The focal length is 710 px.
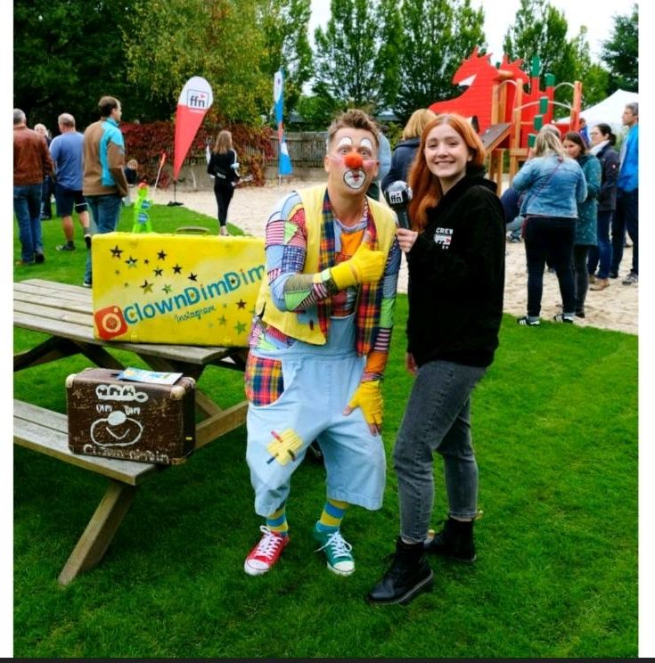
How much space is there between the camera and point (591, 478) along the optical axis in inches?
149

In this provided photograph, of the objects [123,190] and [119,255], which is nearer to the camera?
[119,255]

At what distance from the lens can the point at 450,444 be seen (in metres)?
2.88

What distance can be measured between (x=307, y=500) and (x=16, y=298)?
2.31m

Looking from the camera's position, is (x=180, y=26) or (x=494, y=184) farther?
(x=180, y=26)

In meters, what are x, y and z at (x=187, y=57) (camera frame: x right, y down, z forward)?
(-4.77, -9.35, 24.25)

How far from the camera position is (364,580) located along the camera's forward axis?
9.50 feet

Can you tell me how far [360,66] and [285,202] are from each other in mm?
40815

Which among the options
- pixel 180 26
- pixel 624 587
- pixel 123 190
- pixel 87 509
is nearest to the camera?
pixel 624 587

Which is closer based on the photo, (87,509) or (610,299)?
(87,509)

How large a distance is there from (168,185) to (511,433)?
21070 mm

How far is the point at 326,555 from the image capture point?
9.89 feet

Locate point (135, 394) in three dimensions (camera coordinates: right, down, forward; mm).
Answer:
(-774, 254, 2871)

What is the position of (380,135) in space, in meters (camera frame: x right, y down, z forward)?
(0.21, -0.78, 2.83)

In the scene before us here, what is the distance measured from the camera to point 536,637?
259cm

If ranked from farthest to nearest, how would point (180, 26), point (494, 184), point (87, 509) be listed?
1. point (180, 26)
2. point (87, 509)
3. point (494, 184)

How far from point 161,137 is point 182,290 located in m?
22.7

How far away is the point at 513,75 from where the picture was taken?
1498cm

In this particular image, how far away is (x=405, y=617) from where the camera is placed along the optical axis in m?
2.67

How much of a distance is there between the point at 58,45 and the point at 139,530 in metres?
28.7

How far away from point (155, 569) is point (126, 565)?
5.2 inches

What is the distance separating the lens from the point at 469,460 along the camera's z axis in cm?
291

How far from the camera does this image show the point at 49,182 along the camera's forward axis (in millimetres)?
13688
